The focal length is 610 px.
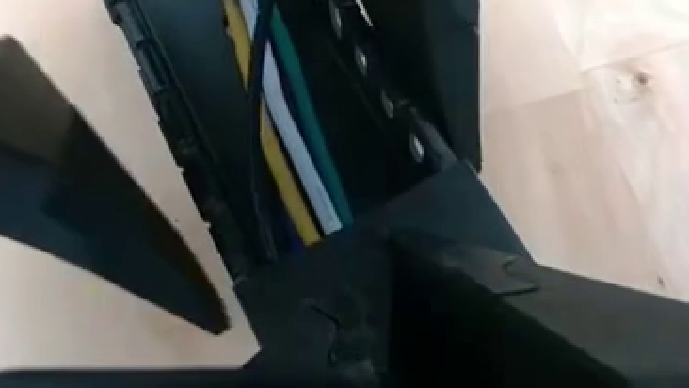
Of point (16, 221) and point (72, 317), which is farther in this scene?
point (72, 317)

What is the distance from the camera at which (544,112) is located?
6.19 inches

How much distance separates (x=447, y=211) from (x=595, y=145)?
5.9 cm

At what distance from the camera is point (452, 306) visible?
7.3 cm

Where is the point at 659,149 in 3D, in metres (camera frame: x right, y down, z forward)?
(0.078, -0.011, 0.153)

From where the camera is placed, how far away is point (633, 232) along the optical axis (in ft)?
0.489

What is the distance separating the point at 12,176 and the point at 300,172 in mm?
55

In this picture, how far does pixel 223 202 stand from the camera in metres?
0.128

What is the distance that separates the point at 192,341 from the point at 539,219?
8.9 centimetres

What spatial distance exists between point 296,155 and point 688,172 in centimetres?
9.7

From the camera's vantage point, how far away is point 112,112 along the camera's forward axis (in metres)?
0.166

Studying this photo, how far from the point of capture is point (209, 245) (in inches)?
6.13

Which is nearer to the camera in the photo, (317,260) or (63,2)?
(317,260)

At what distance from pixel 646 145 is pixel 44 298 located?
0.157 metres

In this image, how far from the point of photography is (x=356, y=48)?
0.123m

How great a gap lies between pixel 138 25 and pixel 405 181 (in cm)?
7.5

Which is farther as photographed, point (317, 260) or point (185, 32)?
point (185, 32)

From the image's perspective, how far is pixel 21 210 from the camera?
0.090 meters

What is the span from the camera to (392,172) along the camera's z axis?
0.399 feet

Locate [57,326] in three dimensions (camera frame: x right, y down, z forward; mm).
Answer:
(-72, 33, 154)

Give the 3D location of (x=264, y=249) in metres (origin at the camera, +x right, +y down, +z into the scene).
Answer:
(-0.016, 0.011, 0.126)

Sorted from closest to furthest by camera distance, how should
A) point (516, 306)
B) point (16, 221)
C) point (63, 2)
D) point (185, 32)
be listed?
point (516, 306)
point (16, 221)
point (185, 32)
point (63, 2)

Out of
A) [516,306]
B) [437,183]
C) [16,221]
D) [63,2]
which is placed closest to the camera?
[516,306]
